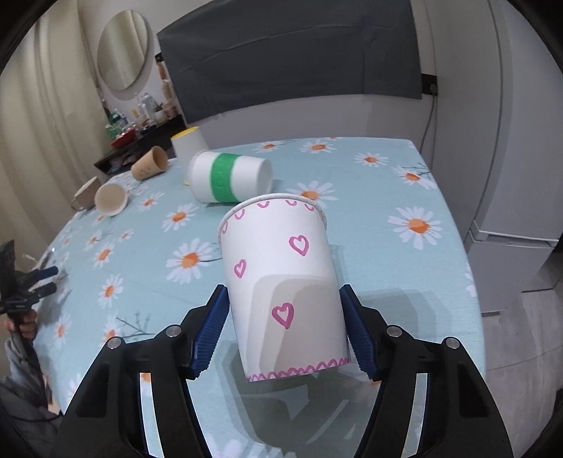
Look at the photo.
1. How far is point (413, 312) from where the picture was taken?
Depth: 13.3 cm.
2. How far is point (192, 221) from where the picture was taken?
Depth: 27.7 cm.
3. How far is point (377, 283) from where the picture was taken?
Depth: 15.9 cm.
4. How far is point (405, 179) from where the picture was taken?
Depth: 25.1 cm.
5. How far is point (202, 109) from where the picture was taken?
Depth: 92.3 cm.
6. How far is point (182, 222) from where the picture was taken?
Depth: 27.9 cm.
